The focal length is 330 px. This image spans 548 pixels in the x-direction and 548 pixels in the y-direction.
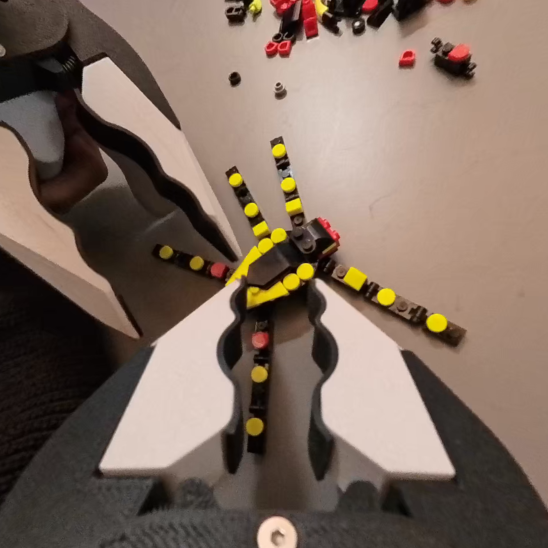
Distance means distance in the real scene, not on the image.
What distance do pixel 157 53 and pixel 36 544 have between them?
312mm

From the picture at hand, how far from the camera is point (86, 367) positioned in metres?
0.184

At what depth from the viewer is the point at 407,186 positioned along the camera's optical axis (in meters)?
0.176

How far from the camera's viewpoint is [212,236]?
0.546ft

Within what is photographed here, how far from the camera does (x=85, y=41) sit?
0.510ft

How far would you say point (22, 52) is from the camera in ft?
0.456

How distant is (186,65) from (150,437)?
0.269 m

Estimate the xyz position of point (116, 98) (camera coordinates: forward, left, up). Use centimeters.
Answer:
(15.5, 6.8, 7.4)

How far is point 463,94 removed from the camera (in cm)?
18.4

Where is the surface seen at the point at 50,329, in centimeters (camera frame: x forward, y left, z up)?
(18.4, 12.5, -3.3)

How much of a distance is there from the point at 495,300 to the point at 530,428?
2.12 inches

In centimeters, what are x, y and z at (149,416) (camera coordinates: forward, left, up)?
(7.0, 2.8, -3.2)

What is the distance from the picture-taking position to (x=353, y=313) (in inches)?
4.22

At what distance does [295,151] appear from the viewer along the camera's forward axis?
0.206 metres

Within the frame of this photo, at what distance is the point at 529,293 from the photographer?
0.463 ft

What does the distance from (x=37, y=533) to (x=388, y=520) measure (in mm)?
57
